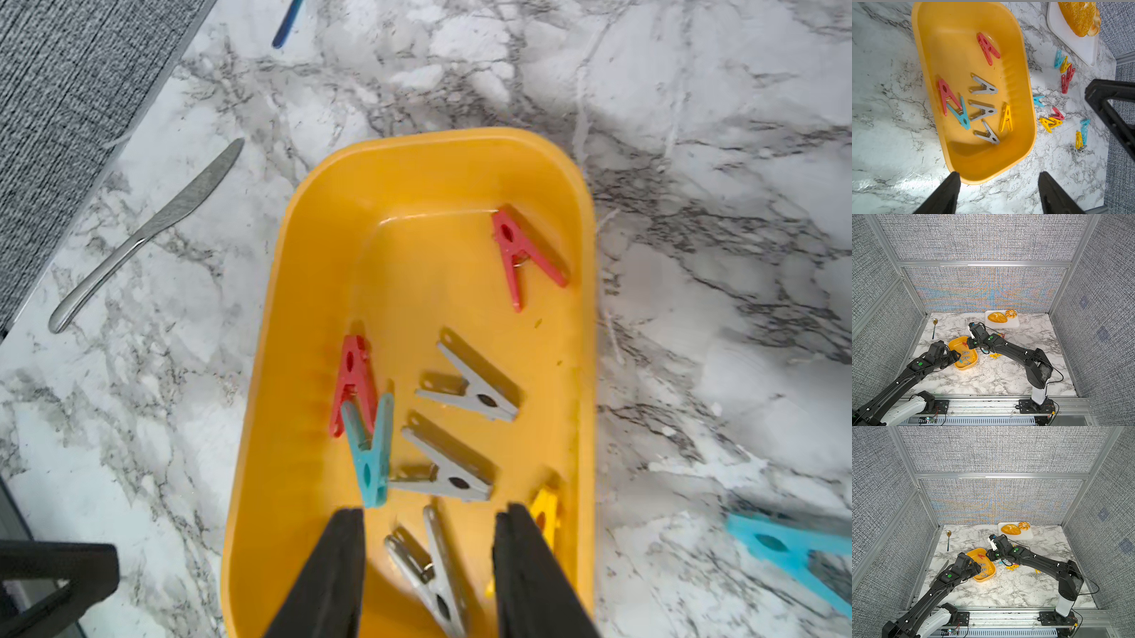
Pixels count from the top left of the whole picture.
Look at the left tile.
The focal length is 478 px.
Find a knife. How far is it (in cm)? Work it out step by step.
Location: (147, 233)
Edges: (48, 328), (241, 150)
Apparent size = √((241 - 48)² + (328 - 150)²) = 263 px
True size ≈ 22.2 cm
Depth = focal length · true size / apparent size = 478 · 22.2 / 263 = 40.3 cm
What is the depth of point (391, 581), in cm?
25.5
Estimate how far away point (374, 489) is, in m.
0.258
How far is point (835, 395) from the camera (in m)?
0.209
